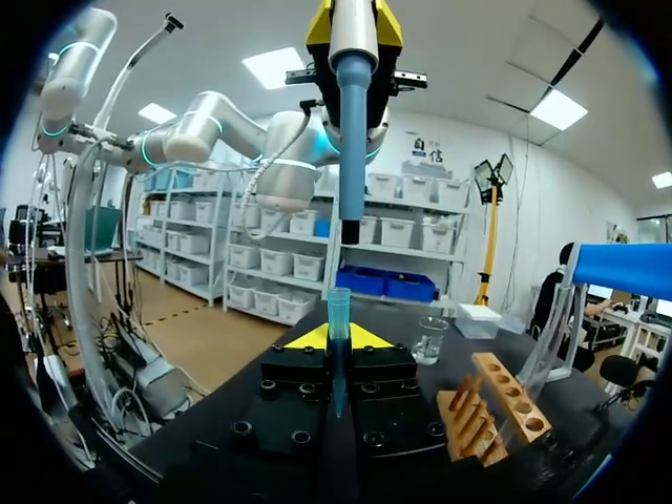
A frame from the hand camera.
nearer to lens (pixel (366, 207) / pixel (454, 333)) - pixel (454, 333)
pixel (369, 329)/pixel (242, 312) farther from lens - pixel (242, 312)
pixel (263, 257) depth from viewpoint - 6.9 ft
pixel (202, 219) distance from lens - 7.3 ft
